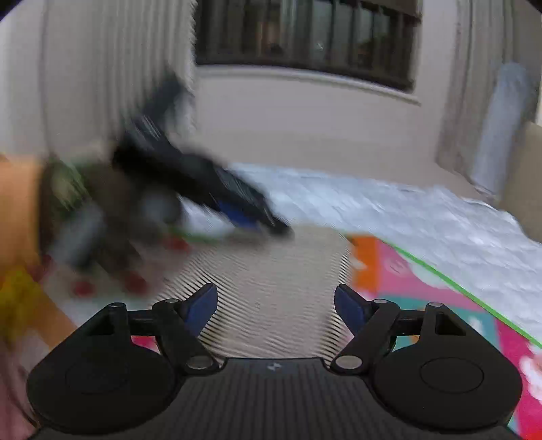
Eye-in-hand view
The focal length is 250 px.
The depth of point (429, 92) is 1108mm.
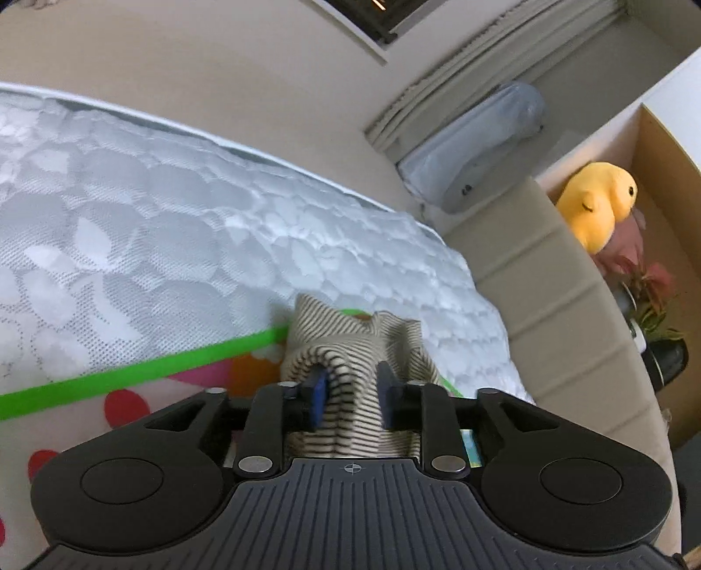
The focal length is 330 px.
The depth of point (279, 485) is 54mm.
